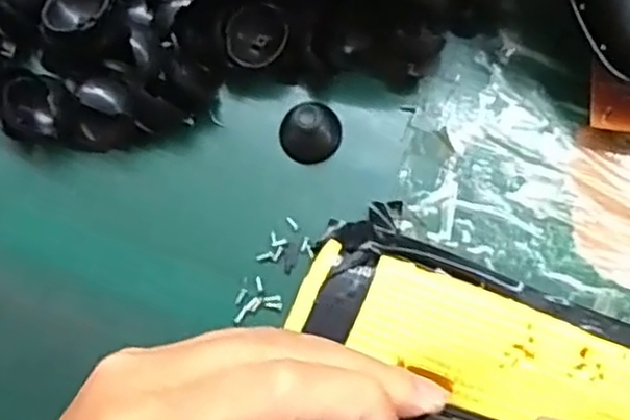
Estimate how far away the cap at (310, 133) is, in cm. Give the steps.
Edges: (310, 100), (310, 166)
Physical span: about 2.8 cm
Span in the image = 166 - 100 = 66 px
Focal length: about 740 px
Distance = focal length * physical span / span in the image = 740 * 2.8 / 66 = 31.4 cm
